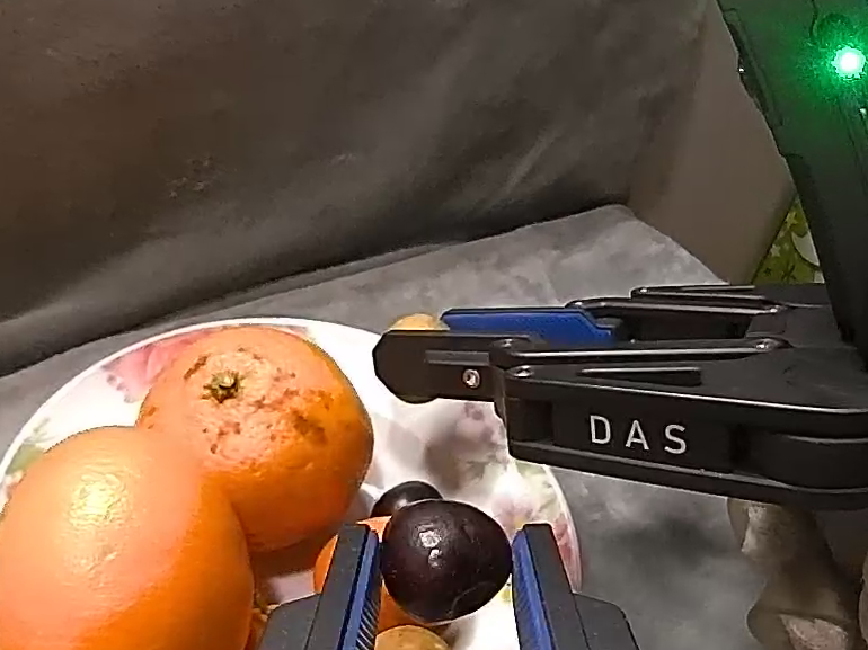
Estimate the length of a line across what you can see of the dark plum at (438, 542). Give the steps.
Actual size ≈ 2.3 cm
Endpoints: (423, 500), (466, 617)
Apparent size = √((466 - 423)² + (617 - 500)²) = 125 px
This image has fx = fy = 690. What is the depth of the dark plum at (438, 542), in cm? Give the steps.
Depth = focal length · actual size / apparent size = 690 · 2.3 / 125 = 12.7 cm
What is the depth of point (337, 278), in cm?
33.5
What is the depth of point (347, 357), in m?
0.254
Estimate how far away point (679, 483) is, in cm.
12.2
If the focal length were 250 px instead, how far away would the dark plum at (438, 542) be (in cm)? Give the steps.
Depth = focal length · actual size / apparent size = 250 · 2.3 / 125 = 4.6 cm
